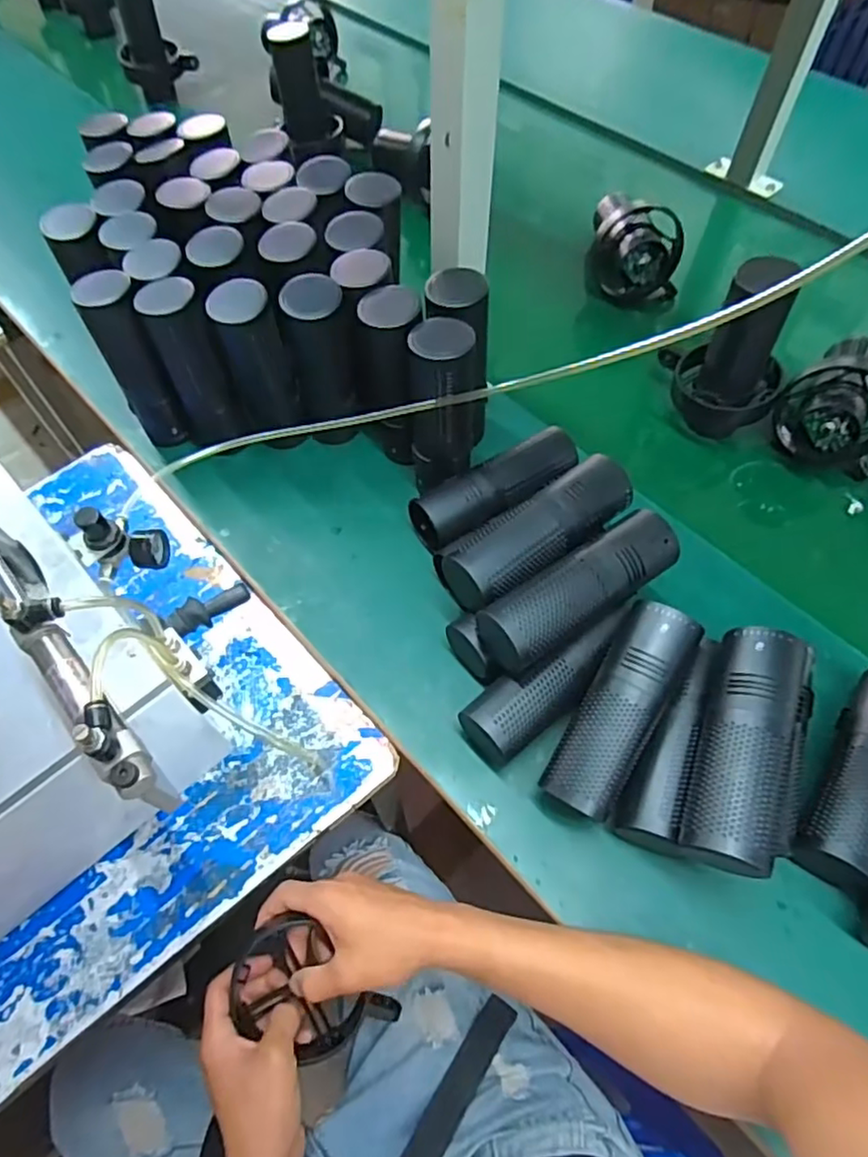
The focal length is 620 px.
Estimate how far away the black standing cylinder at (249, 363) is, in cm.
60.8
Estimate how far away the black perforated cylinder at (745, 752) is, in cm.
43.3
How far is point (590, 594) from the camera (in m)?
0.457
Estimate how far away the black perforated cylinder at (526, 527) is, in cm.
51.9
